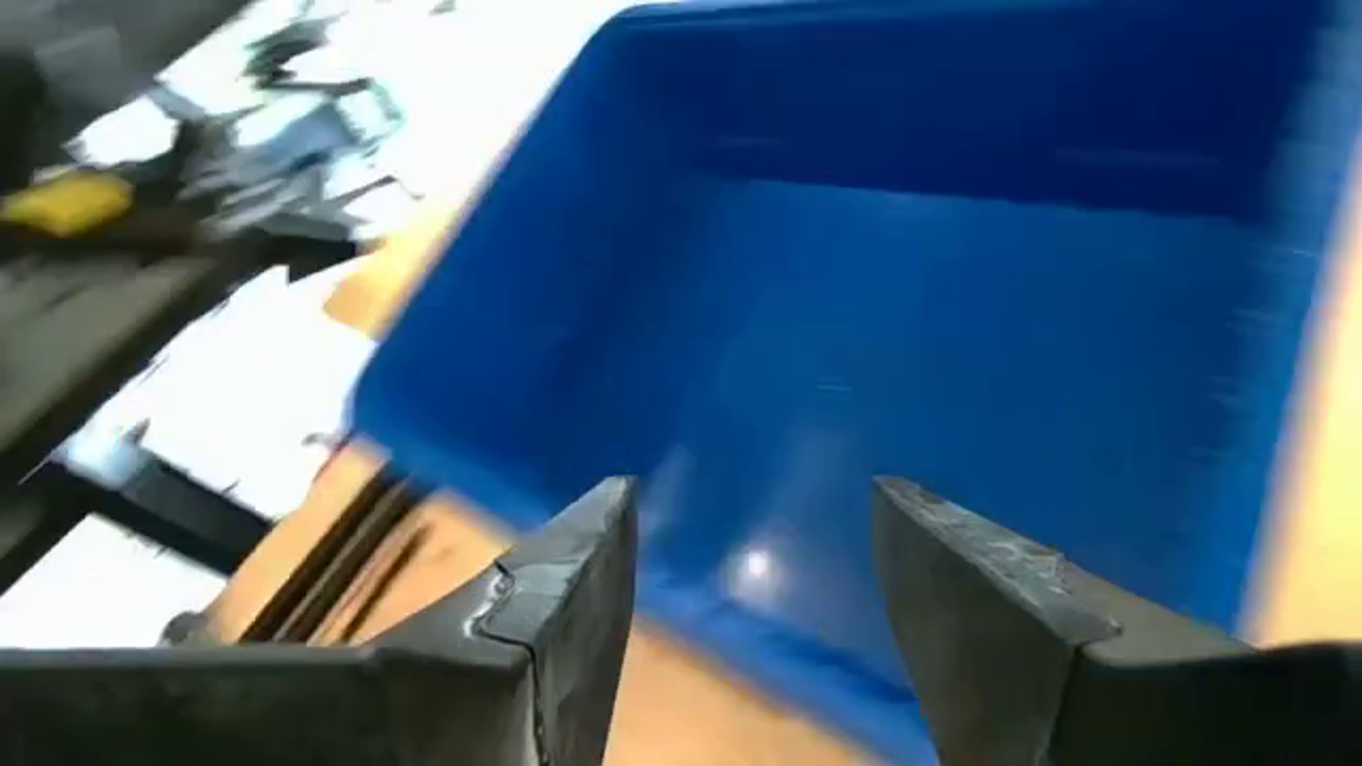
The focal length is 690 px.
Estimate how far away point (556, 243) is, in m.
0.637
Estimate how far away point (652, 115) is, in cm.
67.4
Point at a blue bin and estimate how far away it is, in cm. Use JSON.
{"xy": [905, 237], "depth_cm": 58.5}
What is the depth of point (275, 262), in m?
0.479
